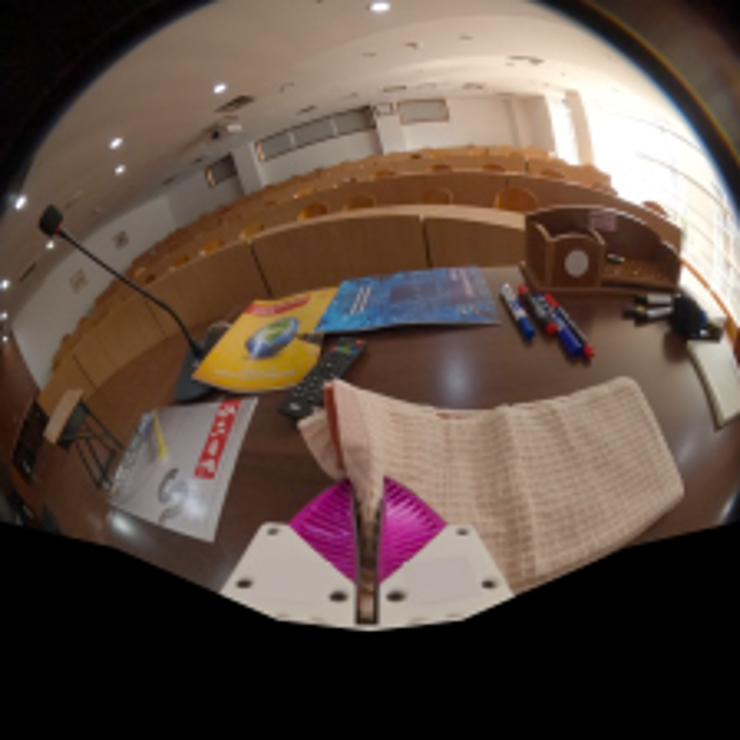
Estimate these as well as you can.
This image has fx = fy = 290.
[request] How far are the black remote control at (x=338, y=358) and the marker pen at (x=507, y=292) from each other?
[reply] Approximately 0.288 m.
